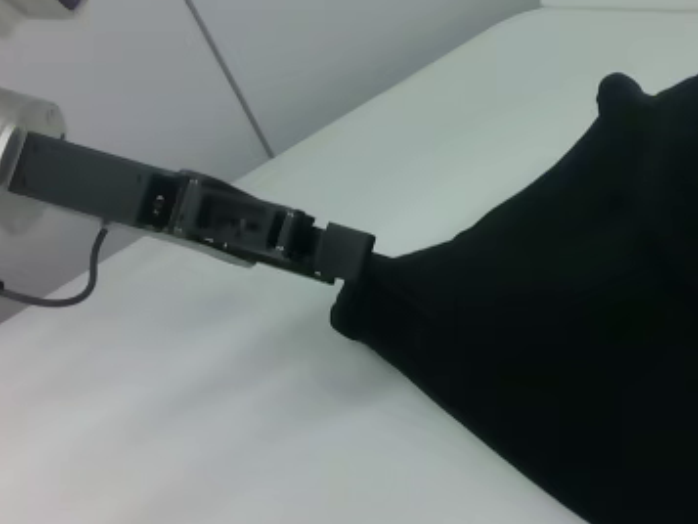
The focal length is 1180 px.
Input: how much further is point (284, 161) than point (542, 139) from the cam
[cm]
Output: 17.5
Input: Need depth of point (237, 131) from the camera. [cm]
Output: 85.0
Input: For point (106, 241) and point (519, 87), how much farther from the camera is the first (cm)?
Output: 13.2
